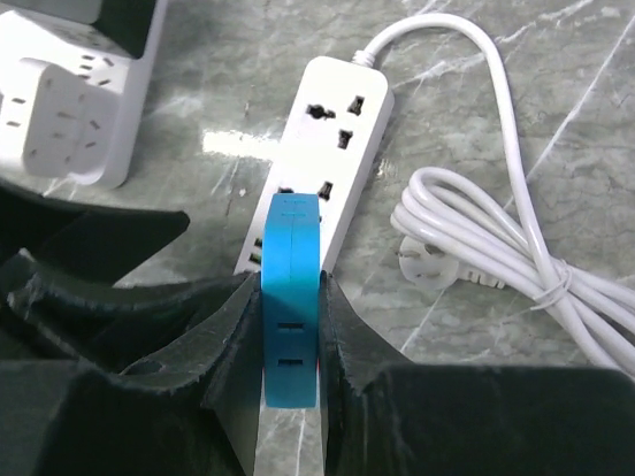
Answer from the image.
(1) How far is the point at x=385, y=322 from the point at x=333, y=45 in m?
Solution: Around 0.174m.
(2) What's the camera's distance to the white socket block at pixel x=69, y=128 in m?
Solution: Around 0.273m.
